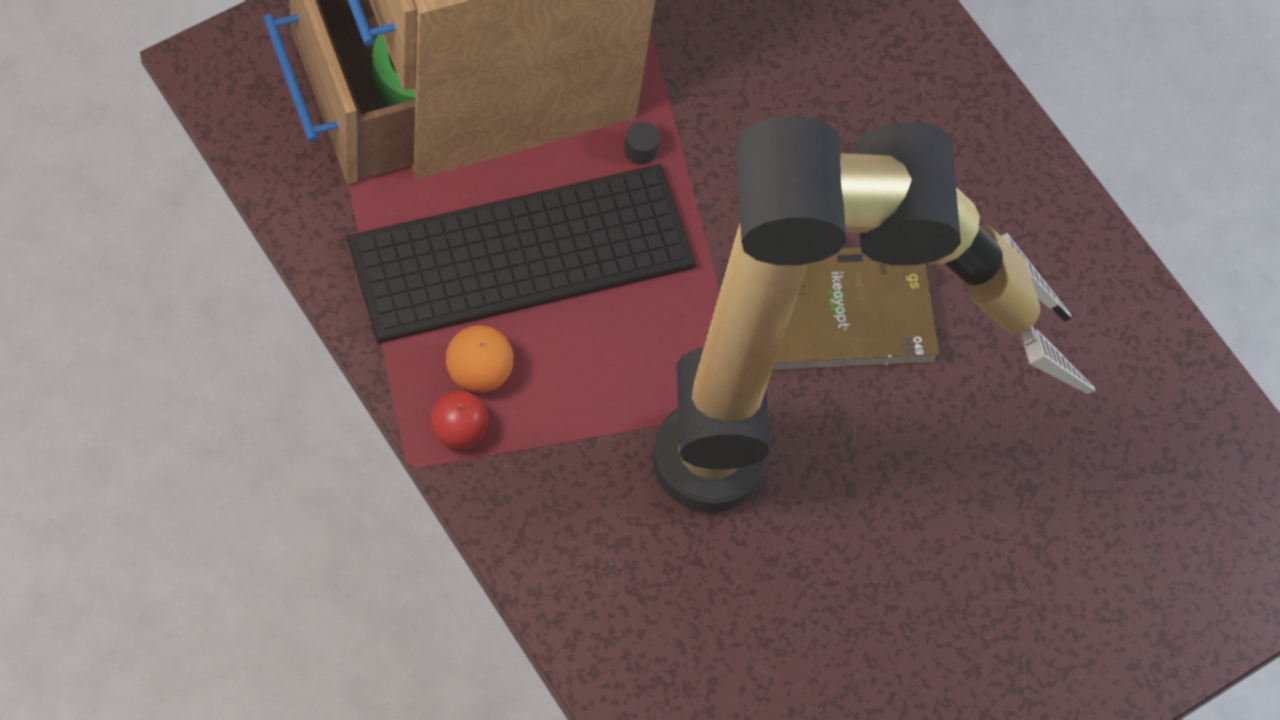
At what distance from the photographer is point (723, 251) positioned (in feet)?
10.156

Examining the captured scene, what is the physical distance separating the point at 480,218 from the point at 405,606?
880mm

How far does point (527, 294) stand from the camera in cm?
303.3

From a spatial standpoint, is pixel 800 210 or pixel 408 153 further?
pixel 408 153

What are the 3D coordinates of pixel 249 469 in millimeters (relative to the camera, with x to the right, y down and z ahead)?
(-535, 150, 3852)

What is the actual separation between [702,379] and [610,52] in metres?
0.428

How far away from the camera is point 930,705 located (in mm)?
2892

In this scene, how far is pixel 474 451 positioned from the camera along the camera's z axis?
296.9cm

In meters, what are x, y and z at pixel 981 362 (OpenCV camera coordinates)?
(0.372, 0.003, 3.064)

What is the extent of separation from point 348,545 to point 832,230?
1.561 m

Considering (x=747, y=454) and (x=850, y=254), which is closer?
(x=747, y=454)

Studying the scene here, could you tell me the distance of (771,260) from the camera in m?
2.454

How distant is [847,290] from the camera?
10.052 ft

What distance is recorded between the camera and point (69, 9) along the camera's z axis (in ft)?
13.571

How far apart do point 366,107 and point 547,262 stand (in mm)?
276

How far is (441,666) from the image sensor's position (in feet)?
12.322

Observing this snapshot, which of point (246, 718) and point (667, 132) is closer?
point (667, 132)
